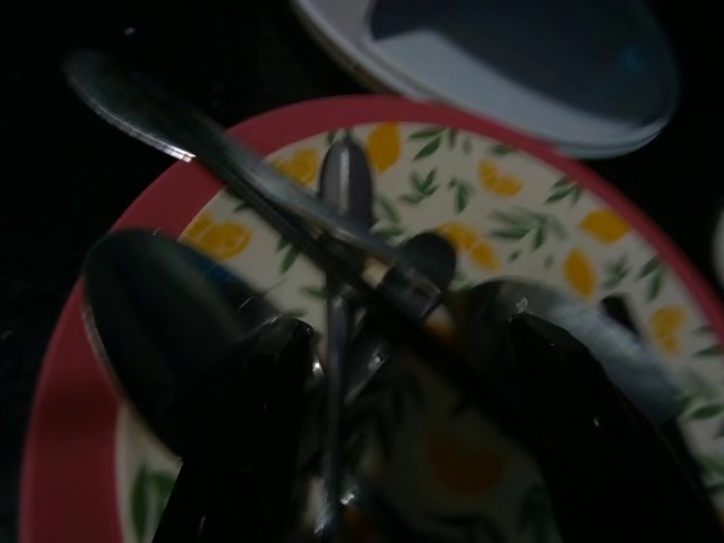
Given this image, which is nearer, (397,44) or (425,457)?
(425,457)

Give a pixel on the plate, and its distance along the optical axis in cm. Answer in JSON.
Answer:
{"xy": [70, 390], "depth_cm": 9.8}

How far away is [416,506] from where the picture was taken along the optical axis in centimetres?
11.7

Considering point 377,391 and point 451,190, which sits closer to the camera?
point 377,391

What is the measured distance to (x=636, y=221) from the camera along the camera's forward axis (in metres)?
0.18

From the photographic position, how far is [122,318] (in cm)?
9.8

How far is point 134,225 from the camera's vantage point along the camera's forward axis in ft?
0.40

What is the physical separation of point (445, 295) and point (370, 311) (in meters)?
0.03

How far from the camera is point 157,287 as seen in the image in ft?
0.34

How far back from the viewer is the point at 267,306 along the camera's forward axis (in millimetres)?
121

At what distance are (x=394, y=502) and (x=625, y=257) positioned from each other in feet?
0.41

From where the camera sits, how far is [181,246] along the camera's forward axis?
4.66 inches

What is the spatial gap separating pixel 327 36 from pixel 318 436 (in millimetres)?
149

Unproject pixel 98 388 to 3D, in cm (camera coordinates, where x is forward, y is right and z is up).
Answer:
(10.0, -5.9, -2.6)

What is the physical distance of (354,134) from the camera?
0.16 meters

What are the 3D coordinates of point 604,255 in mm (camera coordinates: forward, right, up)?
(172, 89, 6)

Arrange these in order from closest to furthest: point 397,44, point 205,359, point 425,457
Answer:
point 205,359 → point 425,457 → point 397,44

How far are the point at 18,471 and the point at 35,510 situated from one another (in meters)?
0.01
